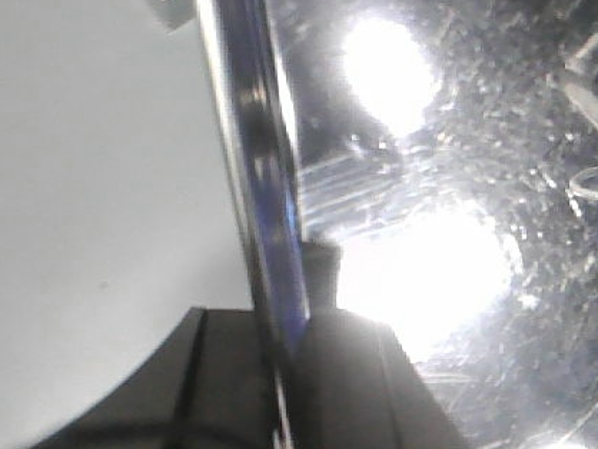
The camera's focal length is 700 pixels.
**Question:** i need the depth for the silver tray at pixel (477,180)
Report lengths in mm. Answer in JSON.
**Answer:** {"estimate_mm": 160}

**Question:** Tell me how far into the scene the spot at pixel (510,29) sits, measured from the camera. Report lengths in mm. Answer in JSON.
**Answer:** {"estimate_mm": 149}

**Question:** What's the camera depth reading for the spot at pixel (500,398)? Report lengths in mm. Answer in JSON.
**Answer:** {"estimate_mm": 174}

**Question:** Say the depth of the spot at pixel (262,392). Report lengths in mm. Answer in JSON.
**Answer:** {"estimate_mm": 94}

